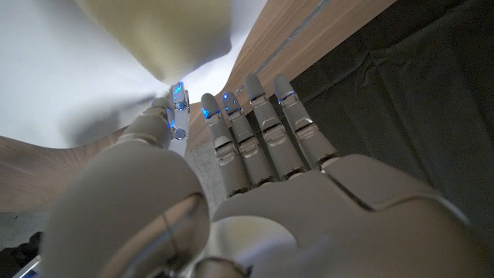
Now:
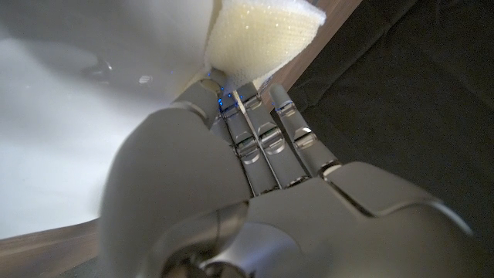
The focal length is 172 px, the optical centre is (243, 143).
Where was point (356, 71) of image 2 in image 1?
[295, 86]
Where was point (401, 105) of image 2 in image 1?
[318, 121]
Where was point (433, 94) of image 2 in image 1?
[335, 118]
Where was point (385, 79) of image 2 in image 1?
[312, 98]
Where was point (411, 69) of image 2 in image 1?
[327, 95]
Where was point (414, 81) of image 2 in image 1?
[327, 105]
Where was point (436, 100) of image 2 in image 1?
[336, 122]
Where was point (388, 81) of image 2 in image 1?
[313, 100]
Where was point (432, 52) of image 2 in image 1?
[339, 88]
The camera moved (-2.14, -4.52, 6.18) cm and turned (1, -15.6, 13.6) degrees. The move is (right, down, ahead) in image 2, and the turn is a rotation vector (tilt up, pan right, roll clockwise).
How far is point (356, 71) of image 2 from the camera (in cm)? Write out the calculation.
In image 1: (295, 86)
Lens distortion: small, but non-square pixels can throw off triangulation
Estimated depth ~ 45.9 cm
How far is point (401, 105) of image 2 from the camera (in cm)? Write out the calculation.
In image 1: (318, 121)
Lens distortion: small
Corrected for the turn = (318, 121) rotated by (-1, 15.6, -13.6) degrees = (373, 94)
Disparity in x = 373 - 401 = -28 px
Pixels from centre = 373 - 243 = 130 px
Depth = (focal length * move right - pixels from centre * move ahead) / disparity = (172 * (-2.14) - 130 * 6.18) / (-28) = (-368.08 - 803.4) / (-28) = -1171.48 / (-28) = 41.8 cm
